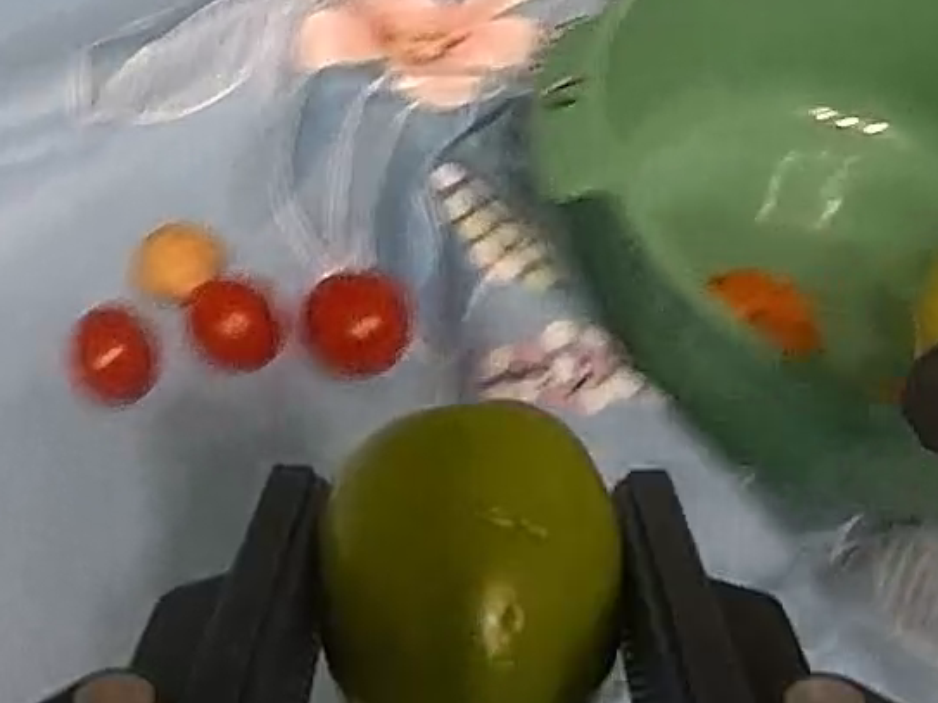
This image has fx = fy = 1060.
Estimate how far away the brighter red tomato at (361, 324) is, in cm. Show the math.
Physical size ~ 3.1 cm
Edge pixels: (303, 324), (410, 324)
Apparent size = 410 - 303 = 107 px
Distance = focal length * physical size / apparent size = 1060 * 3.1 / 107 = 30.7 cm
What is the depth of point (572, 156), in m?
0.275
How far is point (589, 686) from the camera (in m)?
0.099
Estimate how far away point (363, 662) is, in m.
0.098
